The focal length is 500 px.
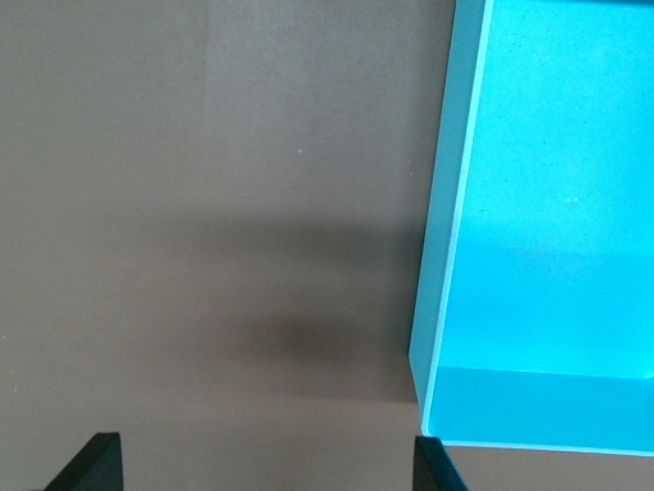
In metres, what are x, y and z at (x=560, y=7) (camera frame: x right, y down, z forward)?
(0.167, -0.170, 0.368)

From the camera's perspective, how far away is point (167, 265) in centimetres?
40.4

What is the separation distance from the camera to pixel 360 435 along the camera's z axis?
44.8 centimetres

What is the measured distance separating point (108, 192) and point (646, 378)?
0.482 m

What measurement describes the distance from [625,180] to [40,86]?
1.494 ft

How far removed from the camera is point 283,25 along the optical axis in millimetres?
365

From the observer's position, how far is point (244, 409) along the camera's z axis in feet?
1.436

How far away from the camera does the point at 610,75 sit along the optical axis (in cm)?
38.1

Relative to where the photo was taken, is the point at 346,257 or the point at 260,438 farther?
the point at 260,438

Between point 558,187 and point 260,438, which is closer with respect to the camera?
point 558,187

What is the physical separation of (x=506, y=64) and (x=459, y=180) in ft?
0.431

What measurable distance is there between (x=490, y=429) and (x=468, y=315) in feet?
0.336

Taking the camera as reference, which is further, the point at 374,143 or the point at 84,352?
the point at 84,352

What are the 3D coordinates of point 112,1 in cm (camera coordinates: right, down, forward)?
(-15.5, -17.5, 35.7)

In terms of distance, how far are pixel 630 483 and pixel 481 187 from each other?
325 millimetres

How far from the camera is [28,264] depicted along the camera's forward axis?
1.311 feet

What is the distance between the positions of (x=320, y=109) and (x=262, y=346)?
201 mm

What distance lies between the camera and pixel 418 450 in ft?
0.452

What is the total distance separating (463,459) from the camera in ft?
1.499

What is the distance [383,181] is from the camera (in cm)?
39.4

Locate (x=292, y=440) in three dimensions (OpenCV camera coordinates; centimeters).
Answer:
(-3.2, 17.9, 44.7)
